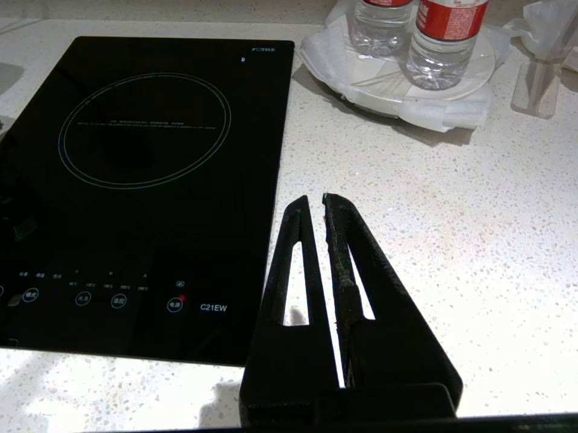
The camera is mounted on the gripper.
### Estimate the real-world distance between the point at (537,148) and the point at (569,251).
About 12.8 cm.

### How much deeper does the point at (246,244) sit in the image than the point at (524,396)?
About 7.1 cm.

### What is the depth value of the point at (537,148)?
About 41.0 cm.

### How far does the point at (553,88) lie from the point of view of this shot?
About 46.3 cm.

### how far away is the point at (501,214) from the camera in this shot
About 36.2 cm.

